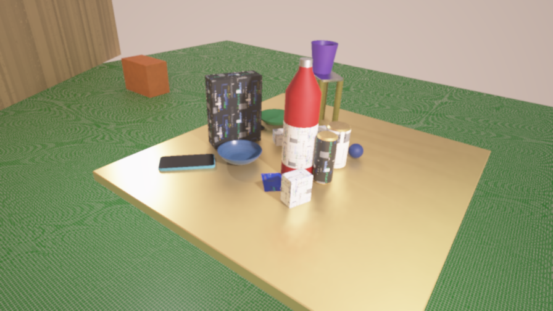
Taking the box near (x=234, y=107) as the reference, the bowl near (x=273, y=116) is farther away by 0.267 m.
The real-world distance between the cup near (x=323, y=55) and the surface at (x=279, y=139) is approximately 0.305 m.
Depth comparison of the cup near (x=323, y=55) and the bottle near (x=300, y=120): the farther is the cup.
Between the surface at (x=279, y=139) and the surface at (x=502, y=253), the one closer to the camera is the surface at (x=279, y=139).
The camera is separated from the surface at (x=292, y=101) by 0.817 m.
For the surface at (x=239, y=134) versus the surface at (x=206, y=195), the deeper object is the surface at (x=239, y=134).
